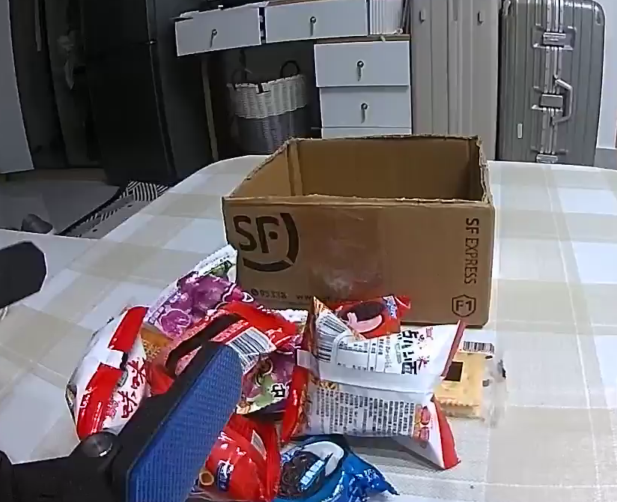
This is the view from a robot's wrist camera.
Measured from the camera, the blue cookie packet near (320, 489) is 219 millimetres away.
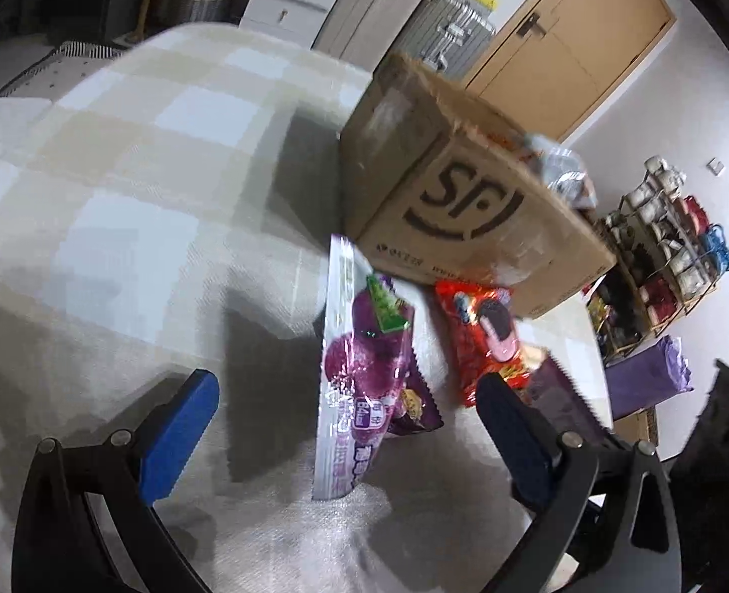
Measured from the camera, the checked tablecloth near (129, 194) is 136 millimetres away.
